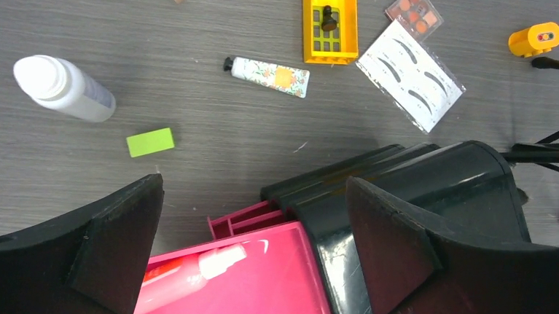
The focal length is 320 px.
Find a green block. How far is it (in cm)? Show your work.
Location: (152, 142)
Endpoints: (128, 147), (172, 137)
Span in the image = √((172 − 128)² + (147 − 137)²) = 45 px
Real span ≈ 5.1 cm
Depth = focal length × real span / span in the image = 320 × 5.1 / 45 = 36.3 cm
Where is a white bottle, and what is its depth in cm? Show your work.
Location: (60, 87)
Endpoints: (57, 110), (71, 64)
Span in the image = √((71 − 57)² + (110 − 64)²) = 48 px
Real span ≈ 4.0 cm
Depth = focal length × real span / span in the image = 320 × 4.0 / 48 = 26.7 cm
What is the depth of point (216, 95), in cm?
40.6
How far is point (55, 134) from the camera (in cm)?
36.8
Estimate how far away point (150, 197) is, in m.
0.133
